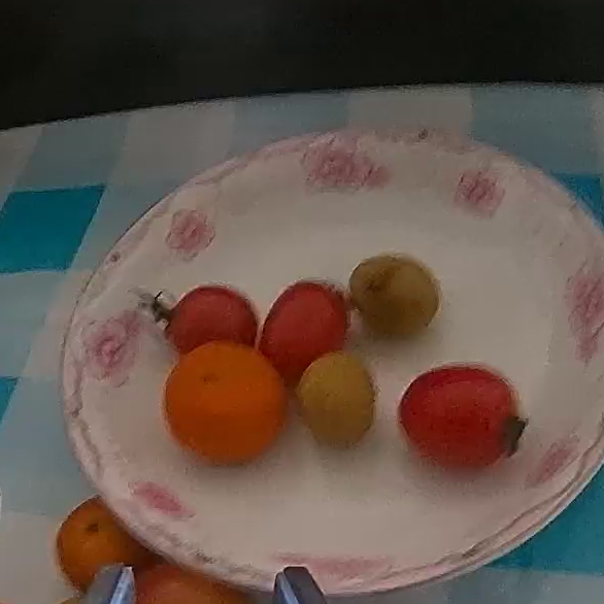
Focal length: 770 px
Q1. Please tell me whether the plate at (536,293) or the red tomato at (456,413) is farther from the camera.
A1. The plate.

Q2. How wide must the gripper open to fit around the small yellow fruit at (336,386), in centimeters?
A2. 2 centimeters.

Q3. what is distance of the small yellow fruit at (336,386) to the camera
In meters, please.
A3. 0.22 meters.

